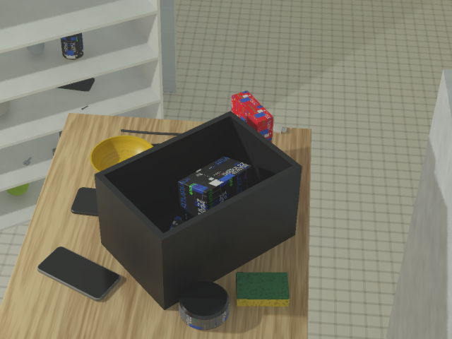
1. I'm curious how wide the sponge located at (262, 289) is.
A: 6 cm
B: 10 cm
A
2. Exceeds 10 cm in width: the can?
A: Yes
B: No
B
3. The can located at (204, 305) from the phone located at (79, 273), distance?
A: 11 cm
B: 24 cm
B
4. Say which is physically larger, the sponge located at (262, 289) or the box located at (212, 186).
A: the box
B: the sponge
A
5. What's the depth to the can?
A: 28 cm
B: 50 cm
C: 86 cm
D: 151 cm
D
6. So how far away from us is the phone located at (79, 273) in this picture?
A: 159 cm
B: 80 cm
A
